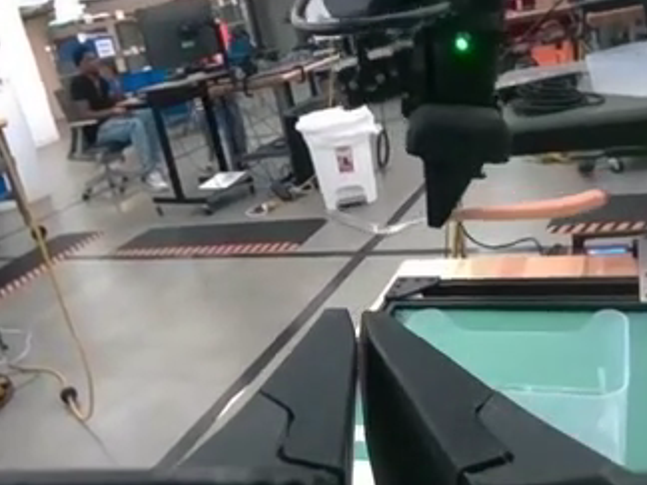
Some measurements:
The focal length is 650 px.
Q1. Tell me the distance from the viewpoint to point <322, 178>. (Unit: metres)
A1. 4.0

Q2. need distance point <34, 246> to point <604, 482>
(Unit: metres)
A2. 5.1

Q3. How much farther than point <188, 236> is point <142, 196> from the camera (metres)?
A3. 1.1

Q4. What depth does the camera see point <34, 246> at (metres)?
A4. 4.7

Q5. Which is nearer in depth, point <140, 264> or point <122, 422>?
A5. point <122, 422>

